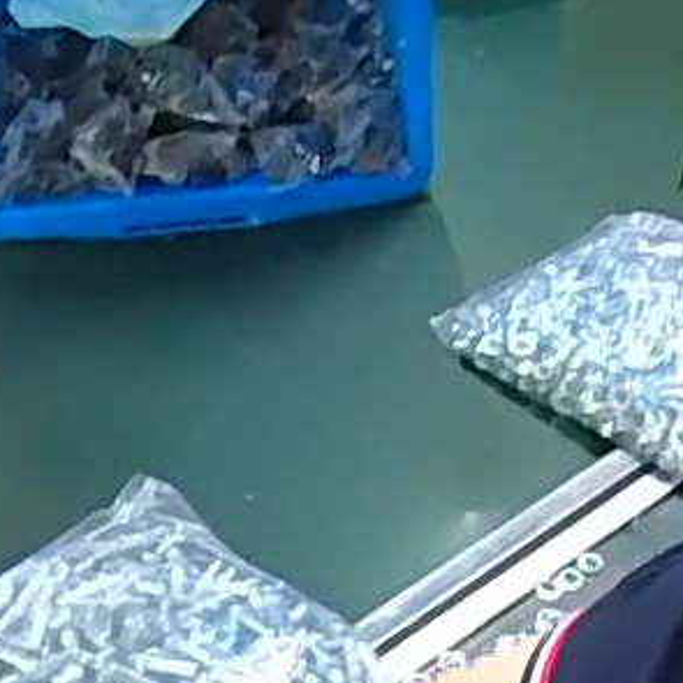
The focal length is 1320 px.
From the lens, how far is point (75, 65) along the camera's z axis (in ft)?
3.25

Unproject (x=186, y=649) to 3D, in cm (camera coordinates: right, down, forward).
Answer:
(-7.2, 14.3, 61.4)

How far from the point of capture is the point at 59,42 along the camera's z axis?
38.39 inches

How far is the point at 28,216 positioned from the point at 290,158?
0.656 ft

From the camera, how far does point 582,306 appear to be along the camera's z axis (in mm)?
814

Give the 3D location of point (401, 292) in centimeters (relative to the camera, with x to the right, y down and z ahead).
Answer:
(4.8, -3.9, 106.3)

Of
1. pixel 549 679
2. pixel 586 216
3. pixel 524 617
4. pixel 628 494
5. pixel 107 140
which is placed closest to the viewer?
pixel 549 679

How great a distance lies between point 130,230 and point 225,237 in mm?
72

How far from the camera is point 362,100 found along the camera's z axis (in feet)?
3.35

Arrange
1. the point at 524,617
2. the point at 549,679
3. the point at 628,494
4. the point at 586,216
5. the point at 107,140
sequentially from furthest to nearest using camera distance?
the point at 586,216
the point at 107,140
the point at 628,494
the point at 524,617
the point at 549,679

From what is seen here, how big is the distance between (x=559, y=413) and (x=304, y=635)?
23.3 centimetres

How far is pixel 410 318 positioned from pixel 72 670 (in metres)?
0.54

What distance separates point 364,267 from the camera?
104.1 centimetres

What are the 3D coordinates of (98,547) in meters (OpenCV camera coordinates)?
(-0.127, 0.107, 0.688)

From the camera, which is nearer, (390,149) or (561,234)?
(390,149)

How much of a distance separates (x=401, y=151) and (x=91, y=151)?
0.23 m

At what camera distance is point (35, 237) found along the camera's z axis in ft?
3.26

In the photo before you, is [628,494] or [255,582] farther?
[628,494]

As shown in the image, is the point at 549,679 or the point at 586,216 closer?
the point at 549,679

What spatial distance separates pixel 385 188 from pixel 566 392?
0.939 feet

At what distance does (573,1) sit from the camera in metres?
1.39

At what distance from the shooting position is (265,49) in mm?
1040

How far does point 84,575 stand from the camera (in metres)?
0.67
